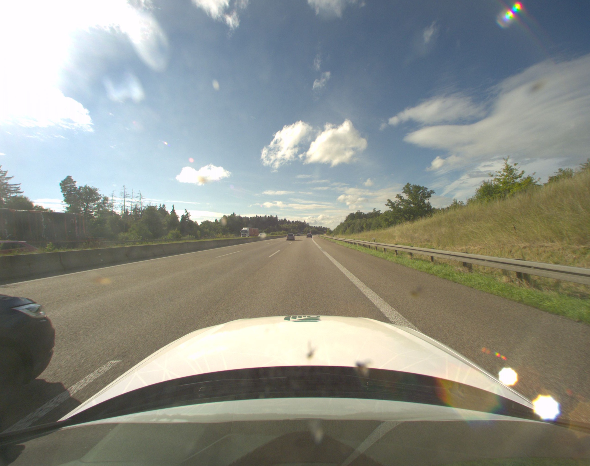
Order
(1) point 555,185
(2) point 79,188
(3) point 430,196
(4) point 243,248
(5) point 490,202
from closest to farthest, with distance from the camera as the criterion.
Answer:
1. (1) point 555,185
2. (5) point 490,202
3. (4) point 243,248
4. (3) point 430,196
5. (2) point 79,188

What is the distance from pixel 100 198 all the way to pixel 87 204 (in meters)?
5.10

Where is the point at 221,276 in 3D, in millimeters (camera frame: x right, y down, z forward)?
(-2823, 1610, 8016)

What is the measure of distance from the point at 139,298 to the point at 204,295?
1476 mm

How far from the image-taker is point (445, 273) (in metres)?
7.41

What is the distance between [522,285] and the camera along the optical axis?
5.74 meters

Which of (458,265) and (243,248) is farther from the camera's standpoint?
(243,248)

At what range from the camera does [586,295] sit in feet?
16.3

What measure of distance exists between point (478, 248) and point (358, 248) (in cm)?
962

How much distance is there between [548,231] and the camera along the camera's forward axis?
783 centimetres

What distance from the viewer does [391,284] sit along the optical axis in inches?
250

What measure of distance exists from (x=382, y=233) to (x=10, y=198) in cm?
10228

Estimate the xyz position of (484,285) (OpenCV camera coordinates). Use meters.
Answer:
(4.85, 1.38, 5.78)

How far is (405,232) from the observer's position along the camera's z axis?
65.9 feet

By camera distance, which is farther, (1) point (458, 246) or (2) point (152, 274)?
(1) point (458, 246)

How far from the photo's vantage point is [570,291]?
5611mm

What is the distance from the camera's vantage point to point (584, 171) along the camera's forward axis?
399 inches

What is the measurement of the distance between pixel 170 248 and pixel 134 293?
13.6m

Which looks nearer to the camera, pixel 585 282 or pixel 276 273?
pixel 585 282

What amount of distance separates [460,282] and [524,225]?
541 centimetres

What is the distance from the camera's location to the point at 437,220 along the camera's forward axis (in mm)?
17291

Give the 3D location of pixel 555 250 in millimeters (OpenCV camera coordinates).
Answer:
(8558, 606, 7378)

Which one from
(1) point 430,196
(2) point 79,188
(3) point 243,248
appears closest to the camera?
(3) point 243,248
